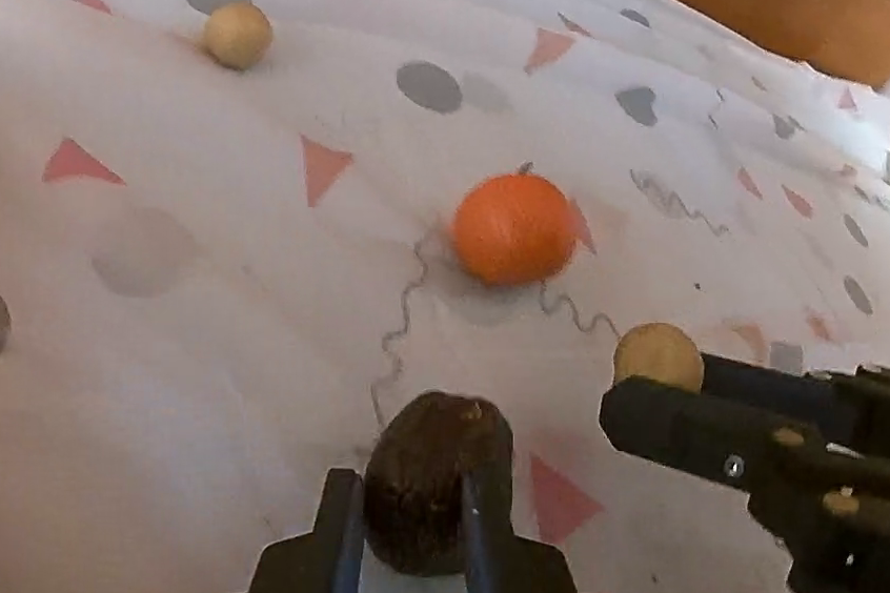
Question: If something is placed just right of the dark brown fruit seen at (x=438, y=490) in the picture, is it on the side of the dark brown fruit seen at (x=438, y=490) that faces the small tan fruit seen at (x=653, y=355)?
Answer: yes

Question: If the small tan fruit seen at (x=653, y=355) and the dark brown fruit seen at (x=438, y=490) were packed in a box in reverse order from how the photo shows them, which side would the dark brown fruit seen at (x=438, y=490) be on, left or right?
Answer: right

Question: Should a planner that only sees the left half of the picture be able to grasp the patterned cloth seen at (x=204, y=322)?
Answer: yes

